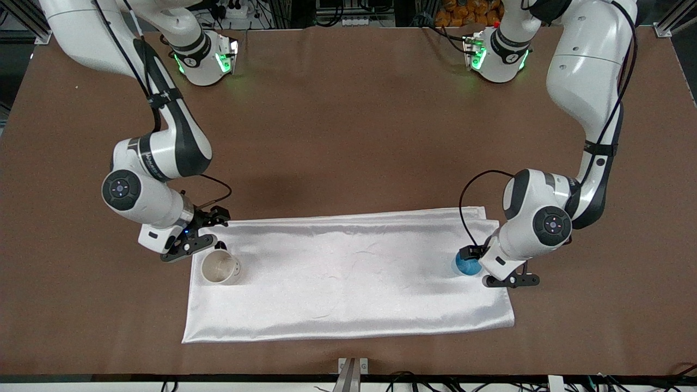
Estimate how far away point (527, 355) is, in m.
0.95
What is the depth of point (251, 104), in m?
1.24
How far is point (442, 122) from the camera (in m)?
1.20
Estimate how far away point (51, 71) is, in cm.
131.0
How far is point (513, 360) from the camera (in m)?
0.95
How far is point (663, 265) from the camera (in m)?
1.03
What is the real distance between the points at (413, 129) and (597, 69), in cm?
62.6
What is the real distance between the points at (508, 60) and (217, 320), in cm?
119.9
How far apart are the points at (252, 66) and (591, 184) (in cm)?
110.5
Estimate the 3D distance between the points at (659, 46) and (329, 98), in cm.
122.1
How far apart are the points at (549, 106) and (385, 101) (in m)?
0.56
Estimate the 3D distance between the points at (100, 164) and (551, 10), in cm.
132.3
